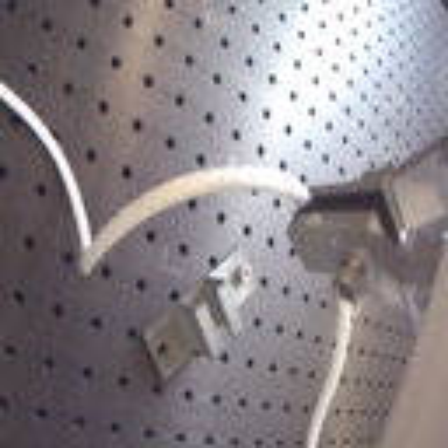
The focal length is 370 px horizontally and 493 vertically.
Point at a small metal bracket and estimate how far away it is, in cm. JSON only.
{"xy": [190, 327], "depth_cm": 23.5}
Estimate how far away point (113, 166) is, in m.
0.218
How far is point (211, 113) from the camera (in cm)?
26.0
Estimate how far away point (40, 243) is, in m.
0.192
